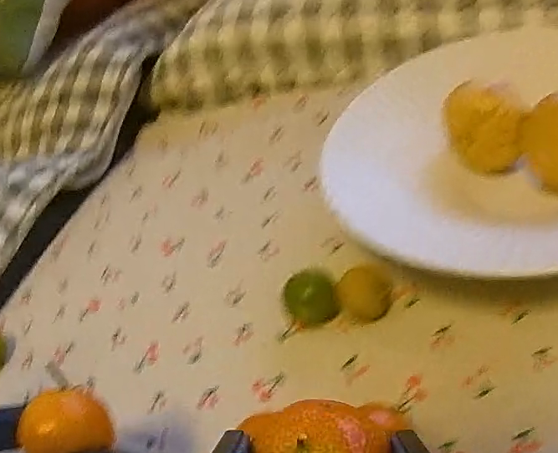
From the camera's viewpoint, the closer of the spot at <296, 190> and the spot at <142, 34> is the spot at <296, 190>.
Between the spot at <510, 133> and the spot at <225, 19>, the one that lies farther from the camera is the spot at <225, 19>.
Along the camera's viewing axis, the spot at <395, 3> is forty-four centimetres out.
In this image, the depth of the spot at <172, 99> is roughly fifty-four centimetres.
As the crow flies, the spot at <182, 406> to the spot at <510, 133> is twenty-two centimetres.
